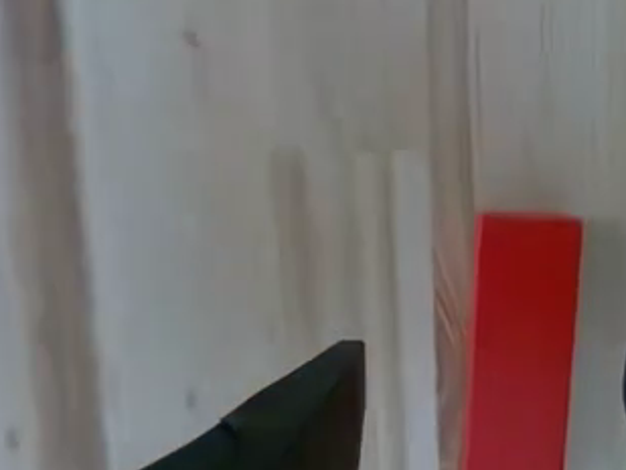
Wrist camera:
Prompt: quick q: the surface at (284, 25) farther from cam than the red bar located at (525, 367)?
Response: Yes.

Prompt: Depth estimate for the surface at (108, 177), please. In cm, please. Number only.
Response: 17.9

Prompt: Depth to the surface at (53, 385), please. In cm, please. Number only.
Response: 18.8

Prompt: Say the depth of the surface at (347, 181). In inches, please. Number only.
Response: 6.6

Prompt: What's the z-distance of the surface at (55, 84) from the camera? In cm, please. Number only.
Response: 17.9

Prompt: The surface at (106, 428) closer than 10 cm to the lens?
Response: No.

